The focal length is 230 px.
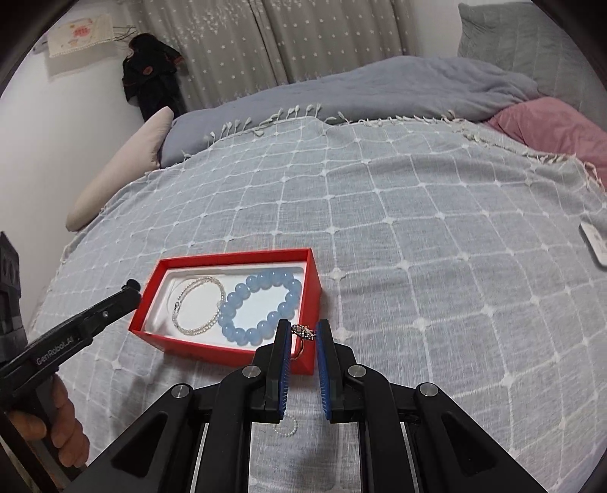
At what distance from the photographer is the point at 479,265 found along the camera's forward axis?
19.9cm

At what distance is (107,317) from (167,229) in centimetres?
30.2

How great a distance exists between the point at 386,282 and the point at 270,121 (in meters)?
0.578

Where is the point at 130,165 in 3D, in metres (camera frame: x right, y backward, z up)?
(-0.648, -0.629, 0.380)

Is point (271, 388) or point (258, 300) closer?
point (271, 388)

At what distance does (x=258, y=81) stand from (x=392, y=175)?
2.052m

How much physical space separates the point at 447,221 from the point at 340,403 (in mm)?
267

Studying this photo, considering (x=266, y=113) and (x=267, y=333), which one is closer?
(x=267, y=333)

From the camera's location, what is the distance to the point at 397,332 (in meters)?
0.185

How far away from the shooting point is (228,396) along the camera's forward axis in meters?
0.063

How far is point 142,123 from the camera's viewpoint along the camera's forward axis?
1.510 meters

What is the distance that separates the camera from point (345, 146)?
439 mm

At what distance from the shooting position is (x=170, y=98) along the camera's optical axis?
1.489 meters

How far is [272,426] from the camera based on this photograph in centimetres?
15.7

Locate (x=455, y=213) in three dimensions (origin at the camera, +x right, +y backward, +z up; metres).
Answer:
(0.196, -0.253, 0.070)

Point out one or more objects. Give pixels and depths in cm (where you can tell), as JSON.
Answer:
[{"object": "small pearl ring", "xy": [286, 426]}, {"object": "jewelled ring", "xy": [303, 334]}, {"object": "box", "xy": [227, 261], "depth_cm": 21.8}, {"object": "blue bracelet", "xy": [262, 306]}]

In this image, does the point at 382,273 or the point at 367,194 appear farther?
the point at 367,194

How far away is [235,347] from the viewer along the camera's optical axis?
172 mm
